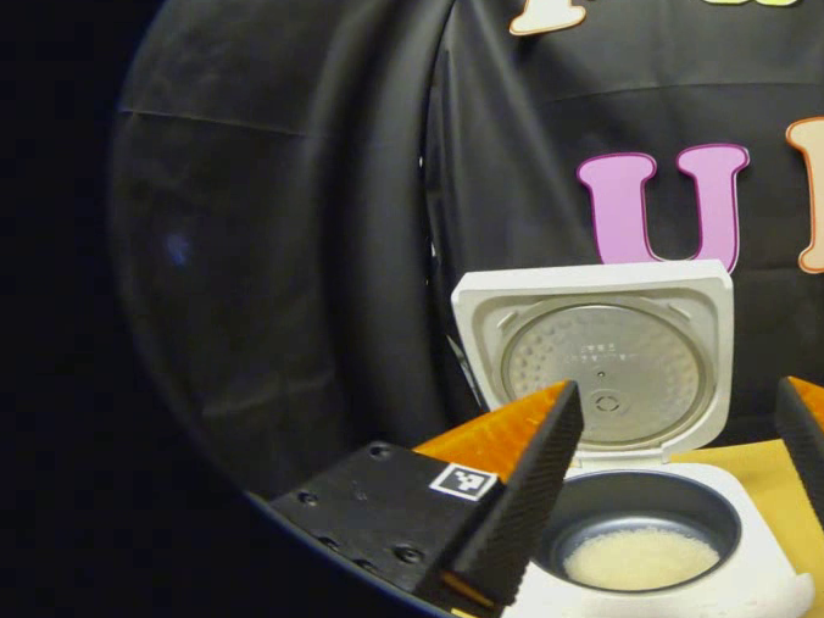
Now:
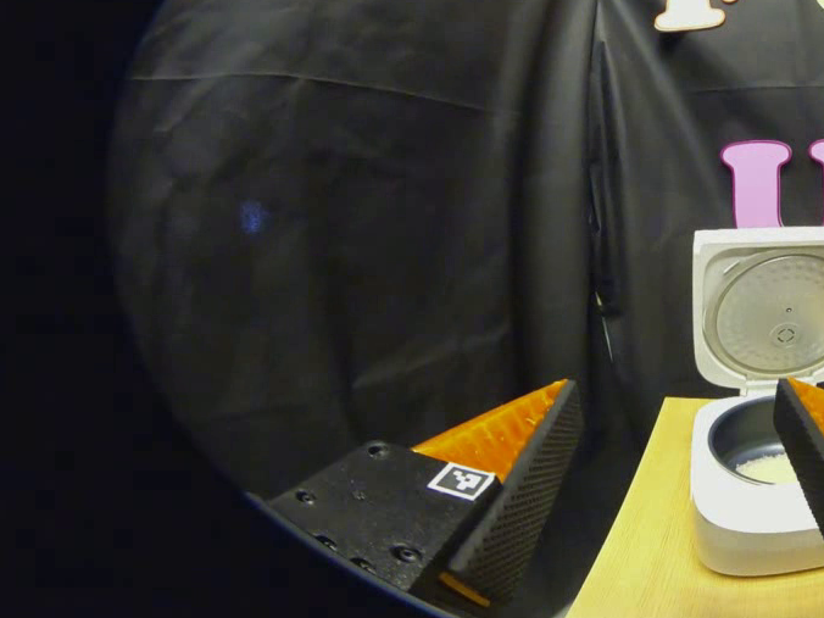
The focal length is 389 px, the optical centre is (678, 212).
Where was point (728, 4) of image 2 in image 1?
[590, 0]
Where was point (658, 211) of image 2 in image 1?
[502, 241]
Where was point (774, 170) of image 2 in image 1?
[638, 186]
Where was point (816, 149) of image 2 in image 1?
[685, 159]
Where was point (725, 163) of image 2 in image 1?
[583, 182]
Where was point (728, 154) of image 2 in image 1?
[585, 171]
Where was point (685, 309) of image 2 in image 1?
hidden
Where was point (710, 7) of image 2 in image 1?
[570, 5]
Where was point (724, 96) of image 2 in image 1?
[581, 104]
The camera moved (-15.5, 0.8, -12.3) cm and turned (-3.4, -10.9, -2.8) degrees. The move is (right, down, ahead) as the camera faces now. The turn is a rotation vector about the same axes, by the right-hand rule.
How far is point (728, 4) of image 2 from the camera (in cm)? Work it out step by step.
In image 1: (590, 0)
Lens distortion: too large to triangulate
Depth by eye ≈ 85.2 cm
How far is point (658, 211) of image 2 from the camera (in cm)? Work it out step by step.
In image 1: (502, 241)
Lens distortion: too large to triangulate
Depth by eye ≈ 86.6 cm
